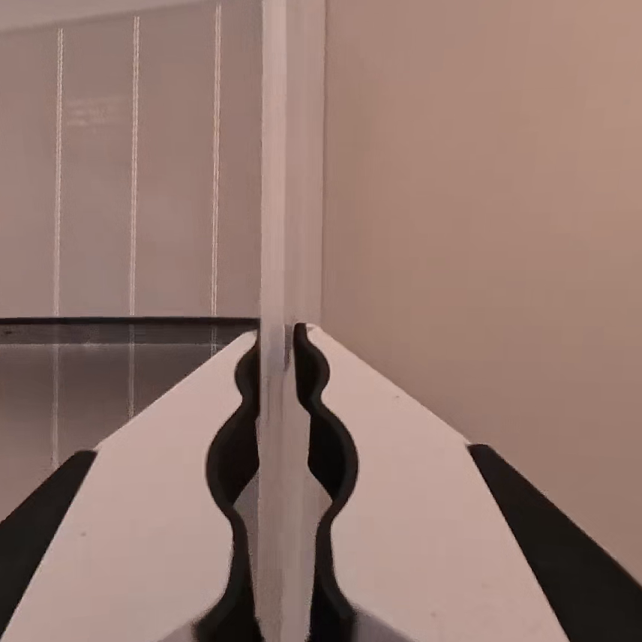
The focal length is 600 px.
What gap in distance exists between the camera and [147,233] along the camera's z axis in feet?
0.780

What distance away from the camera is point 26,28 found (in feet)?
0.843

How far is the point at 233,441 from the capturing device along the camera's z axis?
0.329 ft

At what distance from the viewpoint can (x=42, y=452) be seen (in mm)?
238

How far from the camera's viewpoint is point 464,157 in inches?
8.69
